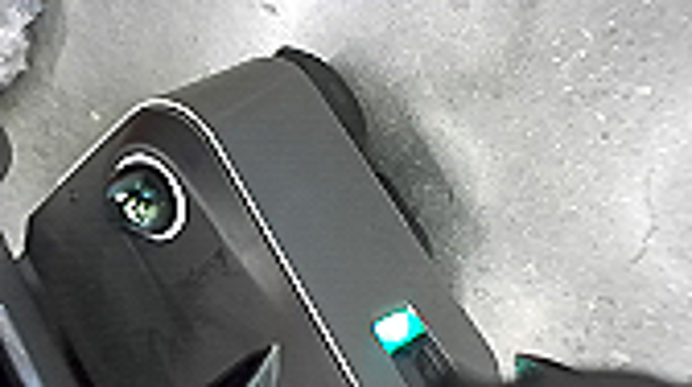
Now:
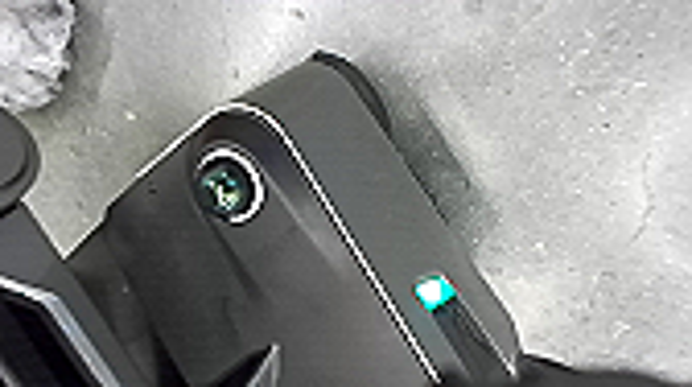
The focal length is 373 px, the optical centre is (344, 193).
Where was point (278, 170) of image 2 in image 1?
[204, 182]
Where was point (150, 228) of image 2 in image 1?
[73, 244]
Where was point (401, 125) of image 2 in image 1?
[380, 131]
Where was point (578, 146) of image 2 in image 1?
[574, 157]
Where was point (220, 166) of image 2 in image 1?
[134, 175]
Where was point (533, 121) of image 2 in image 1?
[524, 129]
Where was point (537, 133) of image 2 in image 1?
[529, 143]
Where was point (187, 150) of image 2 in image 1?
[108, 152]
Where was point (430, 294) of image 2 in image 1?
[392, 331]
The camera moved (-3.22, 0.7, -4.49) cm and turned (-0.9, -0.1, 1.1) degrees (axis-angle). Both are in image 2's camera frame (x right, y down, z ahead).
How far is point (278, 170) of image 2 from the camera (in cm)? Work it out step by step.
In image 1: (204, 182)
Lens distortion: small
Corrected for the turn = (204, 182) rotated by (0.9, 0.1, -1.1) degrees = (204, 179)
Parallax in x = 204 - 278 = -74 px
Pixels from centre = 204 - 344 = -140 px
Depth = (focal length × move right - pixels from centre × move ahead) / parallax = (373 × (-3.22) - (-140) × (-4.49)) / (-74) = (-1201.06 - 628.6) / (-74) = -1829.66 / (-74) = 24.7 cm
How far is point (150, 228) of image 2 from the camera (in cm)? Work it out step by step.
In image 1: (73, 244)
Lens distortion: small
Corrected for the turn = (73, 244) rotated by (0.9, 0.1, -1.1) degrees = (76, 243)
Parallax in x = 76 - 150 = -74 px
Pixels from centre = 76 - 344 = -268 px
Depth = (focal length × move right - pixels from centre × move ahead) / parallax = (373 × (-3.22) - (-268) × (-4.49)) / (-74) = (-1201.06 - 1203.32) / (-74) = -2404.38 / (-74) = 32.5 cm
